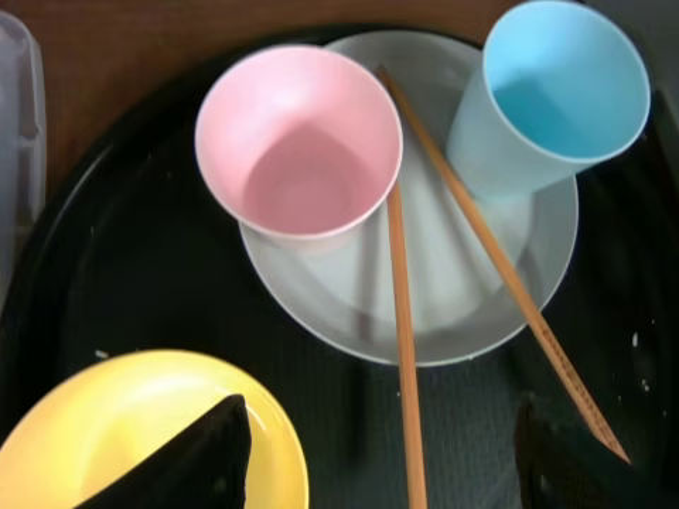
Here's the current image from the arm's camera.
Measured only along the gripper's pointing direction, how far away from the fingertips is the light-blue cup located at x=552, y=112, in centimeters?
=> 17.4 centimeters
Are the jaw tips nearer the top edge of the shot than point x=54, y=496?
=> Yes
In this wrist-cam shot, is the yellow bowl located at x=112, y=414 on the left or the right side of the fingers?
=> Left
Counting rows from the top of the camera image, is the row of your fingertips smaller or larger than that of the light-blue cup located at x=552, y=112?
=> Larger
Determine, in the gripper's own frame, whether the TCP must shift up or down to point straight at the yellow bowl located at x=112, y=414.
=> Down
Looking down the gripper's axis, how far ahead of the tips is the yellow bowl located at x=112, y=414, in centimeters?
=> 8.1 centimeters
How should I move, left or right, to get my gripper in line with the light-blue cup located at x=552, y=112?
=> Right
